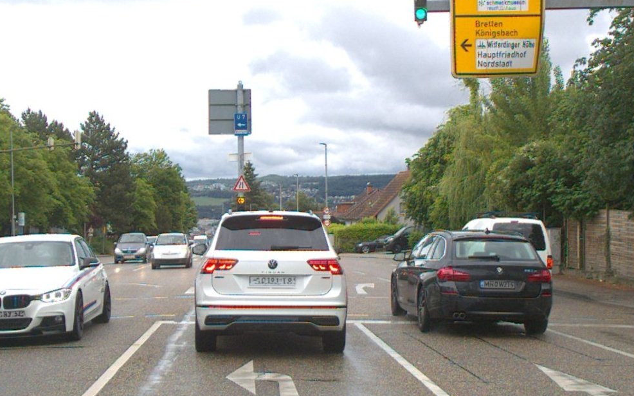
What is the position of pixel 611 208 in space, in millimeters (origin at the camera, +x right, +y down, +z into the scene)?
(8256, 285, 29669)

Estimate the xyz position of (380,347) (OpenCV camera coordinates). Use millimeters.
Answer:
(777, 1765, 12877)

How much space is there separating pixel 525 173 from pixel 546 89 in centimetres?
426

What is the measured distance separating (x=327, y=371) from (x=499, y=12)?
13240 mm

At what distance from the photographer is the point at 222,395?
29.9 ft

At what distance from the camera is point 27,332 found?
1407 centimetres

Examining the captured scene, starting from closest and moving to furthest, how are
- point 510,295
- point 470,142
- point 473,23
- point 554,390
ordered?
point 554,390
point 510,295
point 473,23
point 470,142

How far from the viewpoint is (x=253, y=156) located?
48557mm

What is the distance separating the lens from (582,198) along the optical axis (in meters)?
30.8

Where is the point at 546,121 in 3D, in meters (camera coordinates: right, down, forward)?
(8.04, -2.56, 37.00)

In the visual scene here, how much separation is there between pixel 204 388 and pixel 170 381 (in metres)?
0.76

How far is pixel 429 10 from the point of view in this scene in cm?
2226

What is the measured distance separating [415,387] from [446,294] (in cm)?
466

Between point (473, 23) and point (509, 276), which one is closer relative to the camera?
point (509, 276)

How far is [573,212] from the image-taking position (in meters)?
31.5

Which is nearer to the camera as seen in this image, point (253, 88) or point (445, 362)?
point (445, 362)

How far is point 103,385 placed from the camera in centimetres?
962

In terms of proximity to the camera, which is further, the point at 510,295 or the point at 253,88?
the point at 253,88

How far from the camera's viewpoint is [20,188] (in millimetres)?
72322

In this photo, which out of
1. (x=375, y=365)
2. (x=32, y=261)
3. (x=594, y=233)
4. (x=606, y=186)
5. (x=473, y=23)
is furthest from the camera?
(x=594, y=233)

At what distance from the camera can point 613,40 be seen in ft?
88.7

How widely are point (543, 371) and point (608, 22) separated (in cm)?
1338

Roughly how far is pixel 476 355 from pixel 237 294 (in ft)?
9.73
